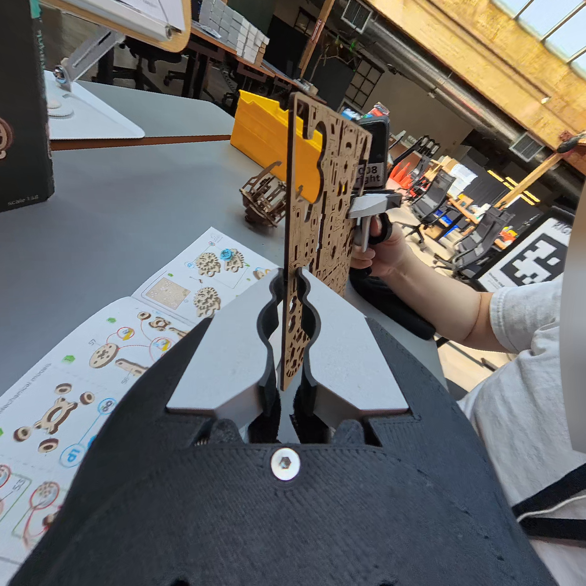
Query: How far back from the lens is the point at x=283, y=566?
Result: It's 38 millimeters away.
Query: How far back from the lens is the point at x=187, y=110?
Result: It's 575 millimeters away.
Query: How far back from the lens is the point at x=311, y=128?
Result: It's 122 millimeters away.
